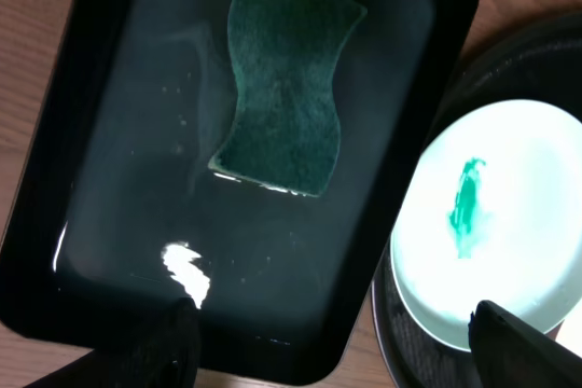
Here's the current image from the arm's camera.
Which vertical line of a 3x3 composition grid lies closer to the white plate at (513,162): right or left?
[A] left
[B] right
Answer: [B]
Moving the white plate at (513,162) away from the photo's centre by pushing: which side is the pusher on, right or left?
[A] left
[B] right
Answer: [A]
